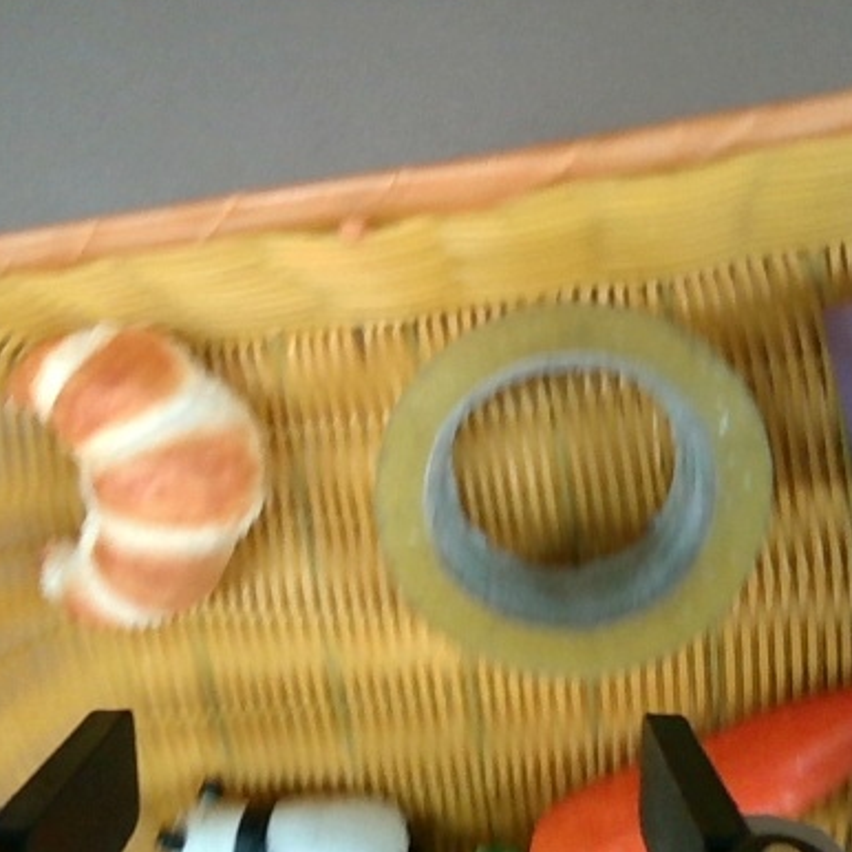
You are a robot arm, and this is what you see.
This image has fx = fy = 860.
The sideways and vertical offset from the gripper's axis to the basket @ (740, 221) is 9.6 cm right and 11.7 cm up.
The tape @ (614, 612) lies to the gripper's right.
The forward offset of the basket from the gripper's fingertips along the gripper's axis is 9.0 cm.
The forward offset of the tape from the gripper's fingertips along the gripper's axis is 9.5 cm.
